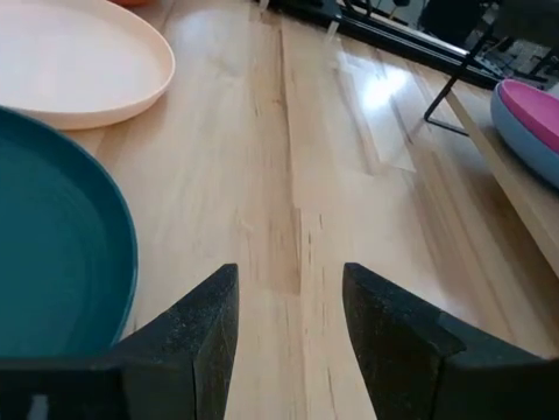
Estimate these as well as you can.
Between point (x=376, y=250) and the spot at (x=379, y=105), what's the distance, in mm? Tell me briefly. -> Straight line: 232 millimetres.
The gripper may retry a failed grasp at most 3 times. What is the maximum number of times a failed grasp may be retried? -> A failed grasp may be retried at most 3 times.
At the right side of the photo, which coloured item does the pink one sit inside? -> The blue-grey one
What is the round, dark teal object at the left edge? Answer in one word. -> Plate
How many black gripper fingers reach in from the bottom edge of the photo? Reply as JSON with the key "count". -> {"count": 2}
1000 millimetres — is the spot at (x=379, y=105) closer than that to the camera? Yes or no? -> yes
